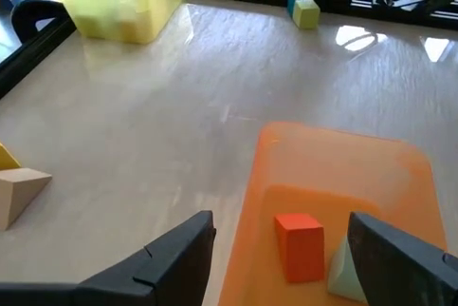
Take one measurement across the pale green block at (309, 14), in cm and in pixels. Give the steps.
Physical size ≈ 3.8 cm
Edges: (293, 14), (319, 14)
Apparent size = 319 − 293 = 26 px
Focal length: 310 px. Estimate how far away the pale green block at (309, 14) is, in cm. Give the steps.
Depth = focal length × physical size ÷ apparent size = 310 × 3.8 ÷ 26 = 45.3 cm
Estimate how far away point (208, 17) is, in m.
0.47
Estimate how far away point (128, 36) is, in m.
0.41
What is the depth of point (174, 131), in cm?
32.3
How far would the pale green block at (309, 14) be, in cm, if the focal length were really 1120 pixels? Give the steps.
Depth = focal length × physical size ÷ apparent size = 1120 × 3.8 ÷ 26 = 163.7 cm
